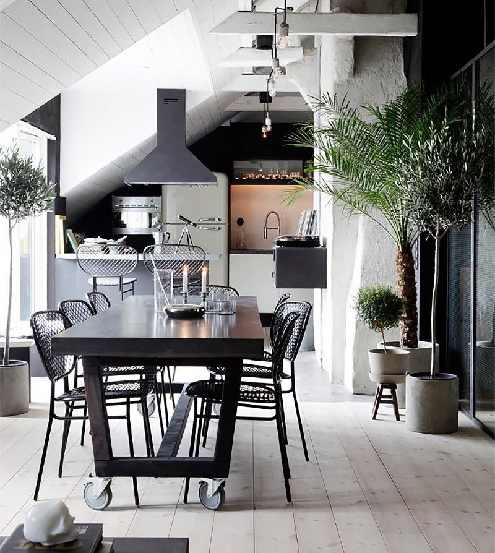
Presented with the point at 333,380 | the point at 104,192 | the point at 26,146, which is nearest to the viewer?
the point at 333,380

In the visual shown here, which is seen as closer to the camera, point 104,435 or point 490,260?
point 104,435

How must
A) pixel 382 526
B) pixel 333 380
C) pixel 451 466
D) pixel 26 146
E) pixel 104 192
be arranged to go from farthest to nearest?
pixel 104 192 → pixel 26 146 → pixel 333 380 → pixel 451 466 → pixel 382 526

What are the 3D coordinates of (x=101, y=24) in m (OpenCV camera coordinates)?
(-1.03, -1.77, 5.23)

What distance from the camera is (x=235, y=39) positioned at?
25.1ft

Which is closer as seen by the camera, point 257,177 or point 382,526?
point 382,526

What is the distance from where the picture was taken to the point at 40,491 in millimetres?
3693

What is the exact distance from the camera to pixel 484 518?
3369mm

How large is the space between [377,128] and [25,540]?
175 inches

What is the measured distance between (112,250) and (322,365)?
2.61 meters

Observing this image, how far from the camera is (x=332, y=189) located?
6430 millimetres

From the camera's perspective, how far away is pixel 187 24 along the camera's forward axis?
6598 mm

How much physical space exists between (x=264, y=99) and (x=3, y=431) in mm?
7055

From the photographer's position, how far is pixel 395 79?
6.37 m

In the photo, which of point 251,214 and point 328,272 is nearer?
point 328,272

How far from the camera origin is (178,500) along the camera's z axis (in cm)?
356

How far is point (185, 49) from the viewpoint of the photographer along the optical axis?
23.9 feet

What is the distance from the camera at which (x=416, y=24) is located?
600 centimetres

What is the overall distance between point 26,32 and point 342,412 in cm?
338

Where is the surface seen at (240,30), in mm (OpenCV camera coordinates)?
(-61, -2107, 6352)

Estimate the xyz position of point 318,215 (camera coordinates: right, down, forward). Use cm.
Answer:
(75, -65, 789)

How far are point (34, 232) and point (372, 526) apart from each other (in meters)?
6.03

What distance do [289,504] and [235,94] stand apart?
7.61m
